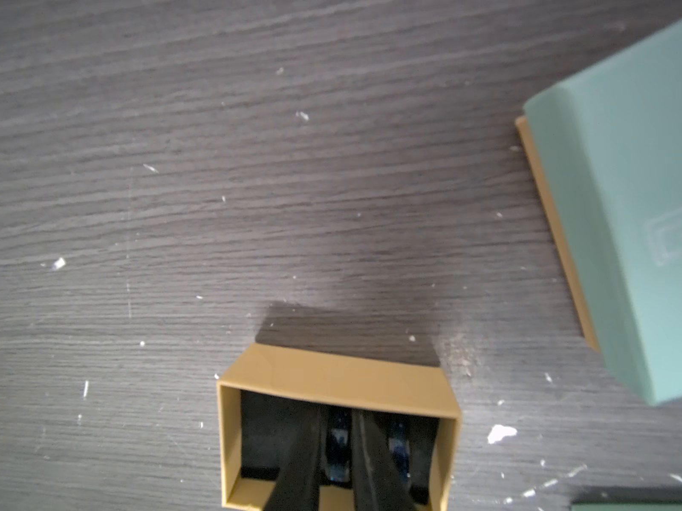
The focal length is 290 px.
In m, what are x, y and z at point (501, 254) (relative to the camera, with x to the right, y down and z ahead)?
(0.054, 0.000, 0.096)

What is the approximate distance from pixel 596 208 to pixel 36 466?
0.887 ft

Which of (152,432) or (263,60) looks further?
(152,432)

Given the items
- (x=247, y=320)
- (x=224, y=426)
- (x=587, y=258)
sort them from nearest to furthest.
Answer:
(x=587, y=258), (x=224, y=426), (x=247, y=320)

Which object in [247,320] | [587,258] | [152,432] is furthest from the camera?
[152,432]

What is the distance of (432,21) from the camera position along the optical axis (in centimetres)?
8.6

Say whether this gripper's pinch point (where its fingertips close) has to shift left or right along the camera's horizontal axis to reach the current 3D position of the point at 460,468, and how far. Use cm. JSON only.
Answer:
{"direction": "right", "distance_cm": 4.7}

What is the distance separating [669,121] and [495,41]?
47mm

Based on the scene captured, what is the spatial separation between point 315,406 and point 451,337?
0.054 m

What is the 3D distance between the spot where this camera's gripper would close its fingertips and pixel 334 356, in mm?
23

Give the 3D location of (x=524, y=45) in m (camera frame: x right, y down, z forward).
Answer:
(0.054, -0.057, 0.083)

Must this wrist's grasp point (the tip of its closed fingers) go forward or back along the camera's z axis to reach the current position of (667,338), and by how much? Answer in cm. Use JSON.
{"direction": "back", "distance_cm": 2.7}

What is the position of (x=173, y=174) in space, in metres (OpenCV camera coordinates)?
(-0.063, -0.028, 0.109)

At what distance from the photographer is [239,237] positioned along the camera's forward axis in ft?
0.361

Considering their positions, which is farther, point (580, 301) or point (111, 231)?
point (111, 231)

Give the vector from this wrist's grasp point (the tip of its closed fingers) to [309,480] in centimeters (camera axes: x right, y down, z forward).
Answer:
(-1.0, -0.2, -2.7)

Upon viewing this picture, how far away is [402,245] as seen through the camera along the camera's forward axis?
3.96 inches

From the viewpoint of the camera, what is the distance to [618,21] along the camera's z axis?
0.258 ft

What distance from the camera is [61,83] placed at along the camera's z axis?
10.9cm

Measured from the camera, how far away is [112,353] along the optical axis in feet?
0.432

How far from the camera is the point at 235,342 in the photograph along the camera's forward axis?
120 millimetres

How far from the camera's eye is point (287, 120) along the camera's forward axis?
98 mm

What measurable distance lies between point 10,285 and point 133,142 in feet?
0.308

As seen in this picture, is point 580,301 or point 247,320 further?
point 247,320

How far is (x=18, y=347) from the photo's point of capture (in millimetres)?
140

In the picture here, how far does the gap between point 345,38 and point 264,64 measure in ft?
0.091

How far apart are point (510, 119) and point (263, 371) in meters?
0.110
